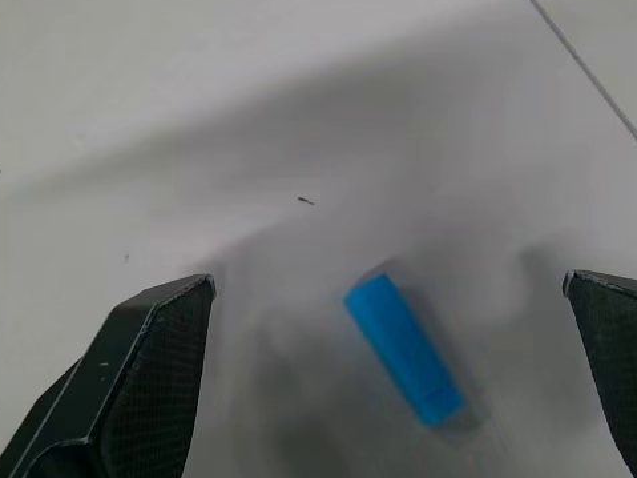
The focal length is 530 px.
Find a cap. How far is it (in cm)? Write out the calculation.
Location: (404, 349)
Endpoints: (361, 281), (449, 421)
Apparent span = sqrt((449 - 361)^2 + (421 - 281)^2) = 165 px
True span ≈ 3.4 cm
Depth = focal length * true span / apparent span = 530 * 3.4 / 165 = 10.9 cm
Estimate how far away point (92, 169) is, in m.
0.125
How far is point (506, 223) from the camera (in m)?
0.132
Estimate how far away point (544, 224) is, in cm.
13.3
